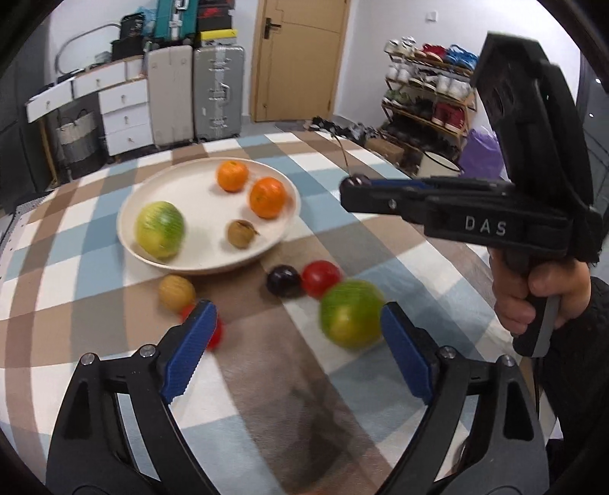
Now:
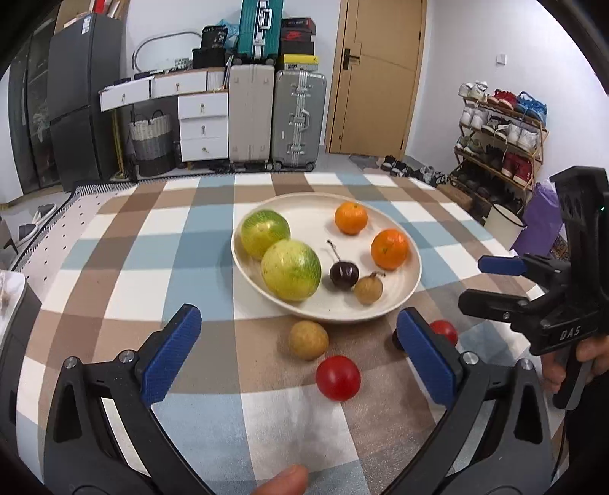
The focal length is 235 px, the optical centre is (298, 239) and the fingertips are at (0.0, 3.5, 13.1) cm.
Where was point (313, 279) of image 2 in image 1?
[164, 232]
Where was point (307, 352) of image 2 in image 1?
[172, 304]
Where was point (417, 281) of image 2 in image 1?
[293, 223]
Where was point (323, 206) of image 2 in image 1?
[208, 169]
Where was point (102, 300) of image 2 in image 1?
[33, 297]
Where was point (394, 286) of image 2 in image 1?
[272, 232]
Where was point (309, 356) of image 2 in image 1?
[176, 308]
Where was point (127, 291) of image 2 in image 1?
[49, 284]
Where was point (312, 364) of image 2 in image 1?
[181, 316]
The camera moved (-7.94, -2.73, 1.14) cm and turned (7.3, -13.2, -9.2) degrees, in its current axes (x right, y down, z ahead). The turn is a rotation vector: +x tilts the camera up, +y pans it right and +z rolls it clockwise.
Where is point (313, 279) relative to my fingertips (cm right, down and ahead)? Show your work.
Match in image 1: (164, 232)
Lens distortion: too large to triangulate
Depth ~ 20.6 cm
Right of the camera = (x - centre x) * depth / focal length = (313 - 298) * 20.6 / 235 = 1.3 cm
Down from the camera = (y - centre y) * depth / focal length = (279 - 239) * 20.6 / 235 = 3.5 cm
From the fingertips = (right, down, depth) - fingertips = (1.3, 3.5, 20.6) - (0.0, 3.5, 13.1) = (1.3, 0.0, 7.5) cm
Is that point where the fingertips would close? no
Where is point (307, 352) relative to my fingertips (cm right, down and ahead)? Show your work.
Match in image 1: (172, 304)
Lens distortion: too large to triangulate
Depth ~ 17.2 cm
Right of the camera ~ 0.8 cm
Down from the camera ~ 9.0 cm
From the fingertips = (right, down, depth) - fingertips = (0.8, 9.0, 17.2) - (0.0, 3.5, 13.1) = (0.8, 5.5, 4.1) cm
Is that point where the fingertips would close? no
